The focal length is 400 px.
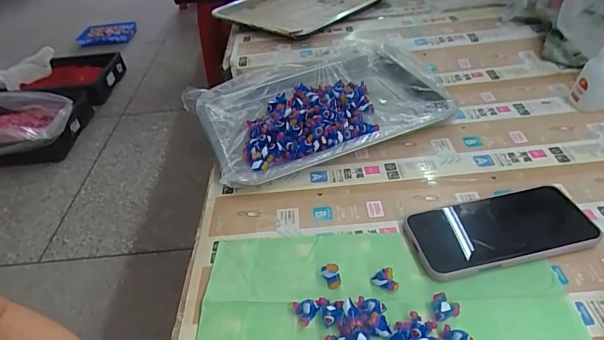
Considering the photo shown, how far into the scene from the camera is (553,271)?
348 mm

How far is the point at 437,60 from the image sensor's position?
665 mm

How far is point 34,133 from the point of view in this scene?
1940 millimetres

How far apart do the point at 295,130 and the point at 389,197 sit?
5.52 inches

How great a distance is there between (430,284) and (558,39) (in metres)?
0.532

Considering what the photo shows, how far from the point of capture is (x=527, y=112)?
21.16 inches

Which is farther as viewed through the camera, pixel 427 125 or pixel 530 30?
pixel 530 30

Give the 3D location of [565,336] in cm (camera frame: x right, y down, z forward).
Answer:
(19.9, 12.6, 30.5)

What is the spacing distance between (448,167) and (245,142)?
0.250 metres

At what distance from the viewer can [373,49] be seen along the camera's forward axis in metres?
0.641

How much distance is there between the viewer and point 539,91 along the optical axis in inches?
22.75

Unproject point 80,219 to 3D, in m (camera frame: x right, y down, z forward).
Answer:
(-0.880, 0.194, 1.602)

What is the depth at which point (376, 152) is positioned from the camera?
493 mm

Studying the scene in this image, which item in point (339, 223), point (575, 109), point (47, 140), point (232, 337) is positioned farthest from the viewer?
point (47, 140)

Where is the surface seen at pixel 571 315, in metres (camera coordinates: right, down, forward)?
(0.211, 0.114, 0.316)

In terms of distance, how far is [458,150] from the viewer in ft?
1.609

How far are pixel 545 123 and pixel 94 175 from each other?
5.943 feet

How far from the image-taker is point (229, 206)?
0.448 meters

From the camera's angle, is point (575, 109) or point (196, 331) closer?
point (196, 331)

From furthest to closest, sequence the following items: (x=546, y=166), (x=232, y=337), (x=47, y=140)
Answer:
1. (x=47, y=140)
2. (x=546, y=166)
3. (x=232, y=337)

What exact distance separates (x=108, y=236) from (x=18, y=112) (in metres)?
1.388

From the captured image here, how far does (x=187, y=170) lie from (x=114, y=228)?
40.7 cm

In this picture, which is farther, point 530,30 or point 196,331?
point 530,30
